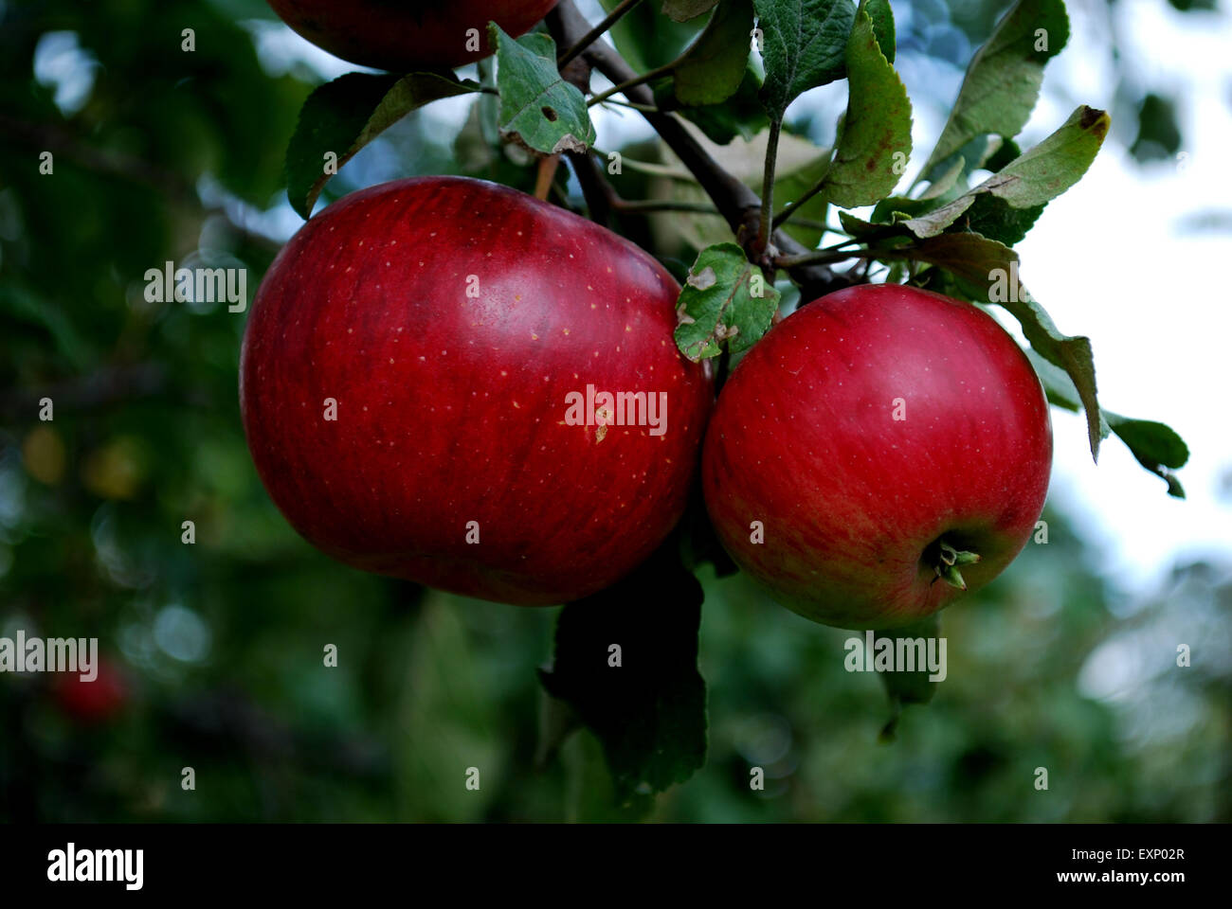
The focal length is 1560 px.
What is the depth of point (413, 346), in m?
0.316
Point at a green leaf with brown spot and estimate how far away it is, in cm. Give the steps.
Pixel: (1030, 172)
Endpoints: (916, 234), (1107, 128)
Span in the image = √((1107 - 916)² + (234 - 128)²) = 218 px
True span ≈ 4.4 cm
Depth = focal length × true span / span in the image = 1560 × 4.4 / 218 = 31.5 cm
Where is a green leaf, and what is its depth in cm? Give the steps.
Pixel: (643, 676)
Endpoints: (631, 576), (643, 797)
Span in the image = √((643 - 631)² + (797 - 576)²) = 221 px
True span ≈ 5.5 cm
Depth = focal length × true span / span in the image = 1560 × 5.5 / 221 = 38.8 cm
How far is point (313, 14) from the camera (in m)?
0.321
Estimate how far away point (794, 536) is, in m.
0.319
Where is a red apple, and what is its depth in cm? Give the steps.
Pixel: (469, 392)
Endpoints: (259, 295), (684, 488)
Span in the image = √((684 - 259)² + (488 - 295)²) = 467 px
True span ≈ 9.7 cm
Depth = focal length × true span / span in the image = 1560 × 9.7 / 467 = 32.4 cm
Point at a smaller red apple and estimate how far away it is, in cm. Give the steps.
Pixel: (878, 454)
Endpoints: (737, 561), (1021, 351)
Span in the image = √((1021 - 737)² + (561 - 351)²) = 353 px
True span ≈ 7.2 cm
Depth = focal length × true span / span in the image = 1560 × 7.2 / 353 = 31.8 cm
